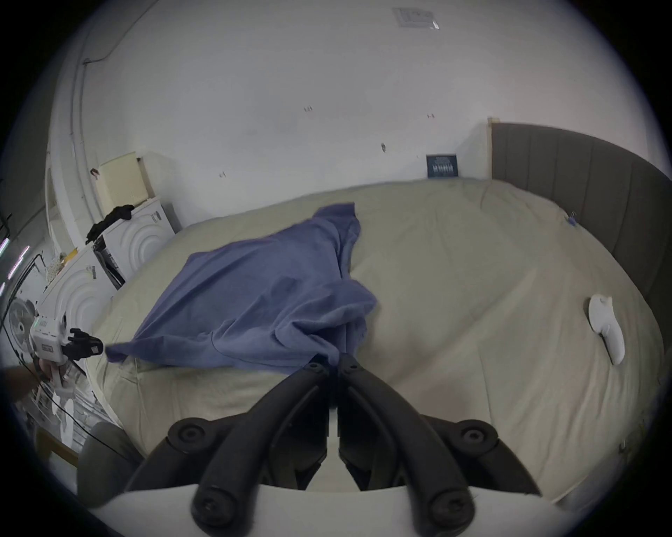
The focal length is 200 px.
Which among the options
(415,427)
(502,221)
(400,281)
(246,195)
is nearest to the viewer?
(415,427)

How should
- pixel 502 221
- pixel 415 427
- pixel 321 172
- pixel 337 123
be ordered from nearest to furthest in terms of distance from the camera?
1. pixel 415 427
2. pixel 502 221
3. pixel 337 123
4. pixel 321 172

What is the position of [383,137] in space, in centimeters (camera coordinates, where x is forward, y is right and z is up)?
(84.1, 23.5, 65.8)

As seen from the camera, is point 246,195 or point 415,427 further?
point 246,195

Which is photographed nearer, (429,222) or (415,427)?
(415,427)

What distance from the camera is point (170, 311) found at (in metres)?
0.373

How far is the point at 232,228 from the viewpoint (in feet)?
2.633

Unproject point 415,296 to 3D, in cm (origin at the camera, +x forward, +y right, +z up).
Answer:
(29.2, 12.3, -4.3)

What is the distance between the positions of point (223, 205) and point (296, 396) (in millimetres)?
1420

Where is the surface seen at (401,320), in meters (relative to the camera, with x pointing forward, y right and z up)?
(0.264, 0.092, -0.072)

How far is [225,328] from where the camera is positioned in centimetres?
28.0

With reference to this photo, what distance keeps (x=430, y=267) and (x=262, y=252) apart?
0.399 m

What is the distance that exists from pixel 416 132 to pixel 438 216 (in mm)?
645

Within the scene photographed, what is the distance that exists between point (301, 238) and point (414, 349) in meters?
0.364

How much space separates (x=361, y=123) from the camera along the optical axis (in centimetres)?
81.2

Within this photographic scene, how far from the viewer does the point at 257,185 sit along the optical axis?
3.482 ft

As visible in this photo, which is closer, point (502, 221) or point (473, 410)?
point (473, 410)

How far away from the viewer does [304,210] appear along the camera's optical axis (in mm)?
765

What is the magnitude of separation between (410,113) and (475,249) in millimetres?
834

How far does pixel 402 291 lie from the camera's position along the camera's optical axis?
1.001 feet

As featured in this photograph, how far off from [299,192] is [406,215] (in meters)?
0.739

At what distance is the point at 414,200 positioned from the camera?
0.610m

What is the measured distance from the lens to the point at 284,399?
0.063 meters
